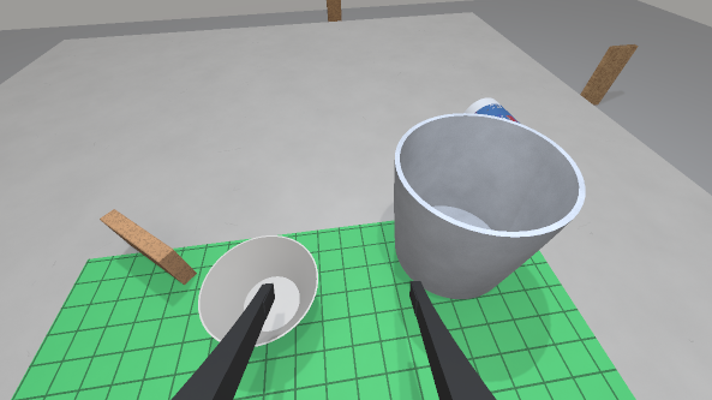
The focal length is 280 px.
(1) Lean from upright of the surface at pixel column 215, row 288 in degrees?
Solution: 28 deg
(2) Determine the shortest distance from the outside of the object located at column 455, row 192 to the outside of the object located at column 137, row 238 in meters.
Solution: 0.181 metres
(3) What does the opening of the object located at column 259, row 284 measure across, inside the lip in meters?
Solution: 0.084 metres
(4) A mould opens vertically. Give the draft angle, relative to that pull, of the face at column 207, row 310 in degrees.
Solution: 28 deg
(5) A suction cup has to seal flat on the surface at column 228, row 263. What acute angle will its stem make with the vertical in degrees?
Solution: 62 deg
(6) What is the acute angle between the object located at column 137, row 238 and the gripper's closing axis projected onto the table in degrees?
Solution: 32 deg
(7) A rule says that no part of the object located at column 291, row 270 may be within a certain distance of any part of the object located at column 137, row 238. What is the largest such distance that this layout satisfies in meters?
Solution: 0.038 metres
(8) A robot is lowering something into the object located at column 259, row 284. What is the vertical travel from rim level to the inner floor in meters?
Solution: 0.036 metres
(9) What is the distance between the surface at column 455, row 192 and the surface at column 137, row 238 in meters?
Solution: 0.291 metres
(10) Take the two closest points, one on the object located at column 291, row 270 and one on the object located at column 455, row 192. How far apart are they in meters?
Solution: 0.070 metres
